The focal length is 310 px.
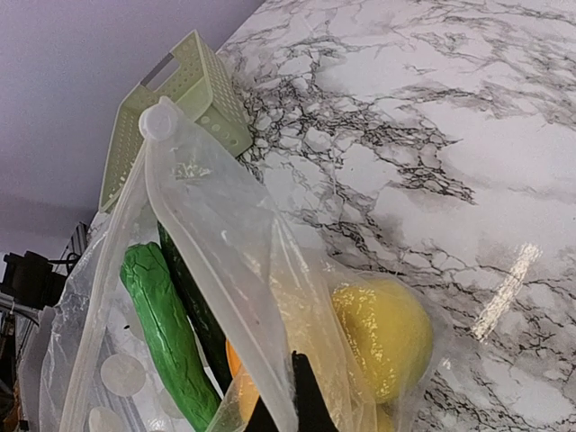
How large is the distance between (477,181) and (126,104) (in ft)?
1.878

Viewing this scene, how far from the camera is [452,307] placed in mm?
177

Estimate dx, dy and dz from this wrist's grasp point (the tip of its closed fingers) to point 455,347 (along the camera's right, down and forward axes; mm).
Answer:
(111, 34, 71)

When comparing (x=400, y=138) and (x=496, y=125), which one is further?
(x=400, y=138)

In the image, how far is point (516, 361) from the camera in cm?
13.8

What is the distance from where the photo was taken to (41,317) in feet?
1.906

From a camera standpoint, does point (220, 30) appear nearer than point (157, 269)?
No

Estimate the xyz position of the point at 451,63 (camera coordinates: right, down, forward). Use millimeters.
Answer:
(168, -147, 249)

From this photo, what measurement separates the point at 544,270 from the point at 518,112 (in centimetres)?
13.0

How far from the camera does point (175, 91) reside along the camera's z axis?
0.535m

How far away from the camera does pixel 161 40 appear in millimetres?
562

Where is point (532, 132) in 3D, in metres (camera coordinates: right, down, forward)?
(0.198, -0.063, 0.183)

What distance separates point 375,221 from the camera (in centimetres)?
23.5

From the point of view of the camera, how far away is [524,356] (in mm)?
136

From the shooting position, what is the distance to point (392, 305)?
0.153m

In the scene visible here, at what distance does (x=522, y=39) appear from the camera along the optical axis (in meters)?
0.210

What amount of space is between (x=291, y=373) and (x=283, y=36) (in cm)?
48.6

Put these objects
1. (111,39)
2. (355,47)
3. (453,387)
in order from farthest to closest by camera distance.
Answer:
(111,39)
(355,47)
(453,387)

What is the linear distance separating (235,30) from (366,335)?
0.716m

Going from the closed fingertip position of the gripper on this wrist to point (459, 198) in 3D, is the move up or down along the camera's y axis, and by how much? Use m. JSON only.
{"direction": "up", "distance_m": 0.063}

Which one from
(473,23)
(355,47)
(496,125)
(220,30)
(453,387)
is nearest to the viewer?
(453,387)

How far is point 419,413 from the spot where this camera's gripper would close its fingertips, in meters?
0.134

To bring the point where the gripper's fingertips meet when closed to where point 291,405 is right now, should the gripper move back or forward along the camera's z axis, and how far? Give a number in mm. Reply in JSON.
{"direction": "back", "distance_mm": 27}

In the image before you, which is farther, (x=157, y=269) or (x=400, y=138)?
(x=400, y=138)

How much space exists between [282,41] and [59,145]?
0.494m

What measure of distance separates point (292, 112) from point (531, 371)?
1.099ft

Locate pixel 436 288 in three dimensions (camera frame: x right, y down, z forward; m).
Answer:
(0.105, 0.051, 0.188)
